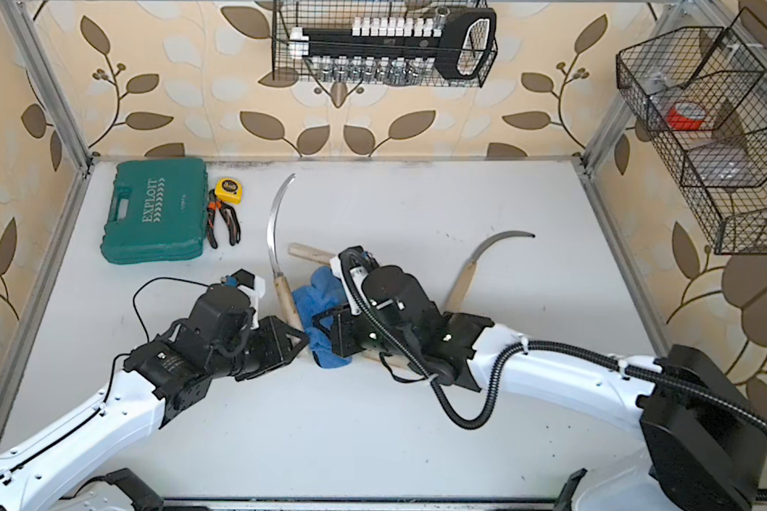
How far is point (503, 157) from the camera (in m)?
1.259
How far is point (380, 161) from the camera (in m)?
1.240
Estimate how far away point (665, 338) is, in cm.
99.9
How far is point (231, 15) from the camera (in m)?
0.994
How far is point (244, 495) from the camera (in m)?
0.796
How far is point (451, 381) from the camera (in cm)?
60.8
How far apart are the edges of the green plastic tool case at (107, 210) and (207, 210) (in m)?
0.212
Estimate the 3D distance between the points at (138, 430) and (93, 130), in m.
0.848
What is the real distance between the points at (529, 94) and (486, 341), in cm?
70.9
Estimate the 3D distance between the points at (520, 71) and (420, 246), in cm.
41.1
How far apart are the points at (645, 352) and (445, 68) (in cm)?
61.5
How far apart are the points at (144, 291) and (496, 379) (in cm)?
46.6
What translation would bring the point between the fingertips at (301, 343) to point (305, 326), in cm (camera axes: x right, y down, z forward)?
0.5, -2.4, 0.5
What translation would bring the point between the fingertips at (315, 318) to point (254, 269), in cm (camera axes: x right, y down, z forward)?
-9.0, -8.1, -5.1
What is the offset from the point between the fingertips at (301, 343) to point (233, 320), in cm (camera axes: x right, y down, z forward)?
-8.1, -6.9, -17.3
